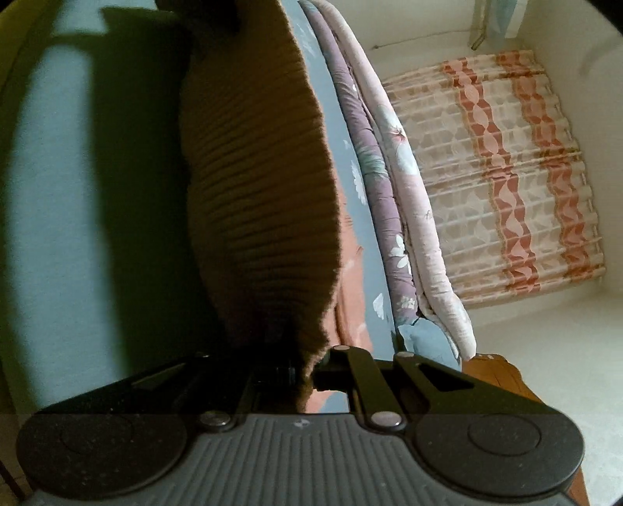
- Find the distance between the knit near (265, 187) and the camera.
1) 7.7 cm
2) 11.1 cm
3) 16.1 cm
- 2)
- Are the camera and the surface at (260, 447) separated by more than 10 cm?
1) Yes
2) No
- 2)
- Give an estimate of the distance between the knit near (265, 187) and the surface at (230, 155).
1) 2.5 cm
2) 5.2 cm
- 1)
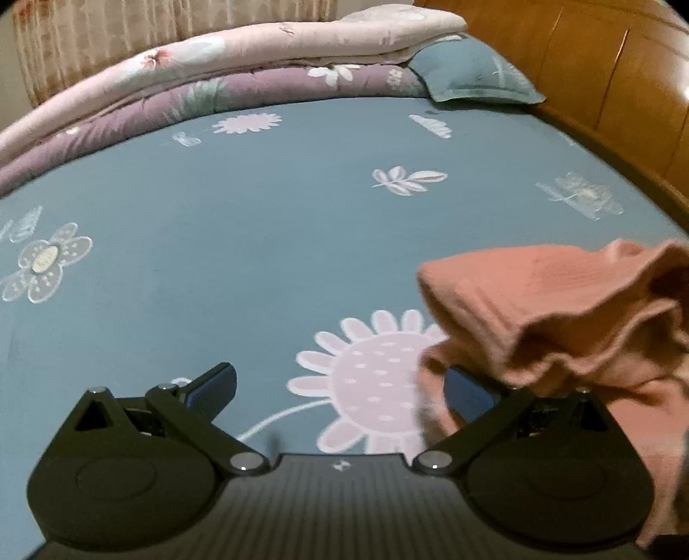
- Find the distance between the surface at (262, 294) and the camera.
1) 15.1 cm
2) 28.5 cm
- 2)
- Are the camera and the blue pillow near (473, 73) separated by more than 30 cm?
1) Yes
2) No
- 1)
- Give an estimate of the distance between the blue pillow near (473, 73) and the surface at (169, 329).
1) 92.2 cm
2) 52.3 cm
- 1)
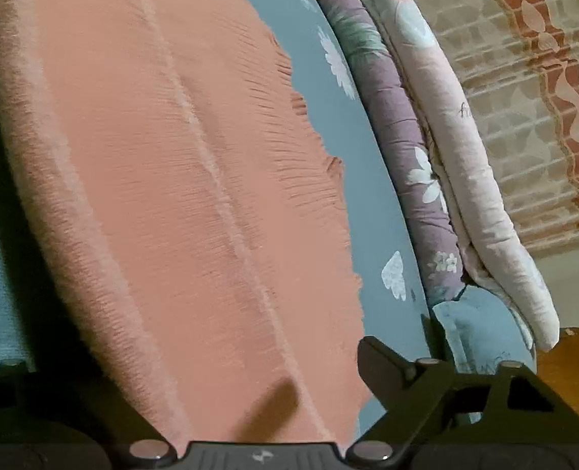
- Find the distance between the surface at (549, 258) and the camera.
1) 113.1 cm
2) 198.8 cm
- 2)
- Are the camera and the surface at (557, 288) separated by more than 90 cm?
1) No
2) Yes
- 2)
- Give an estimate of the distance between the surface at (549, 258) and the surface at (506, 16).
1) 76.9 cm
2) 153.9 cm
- 2)
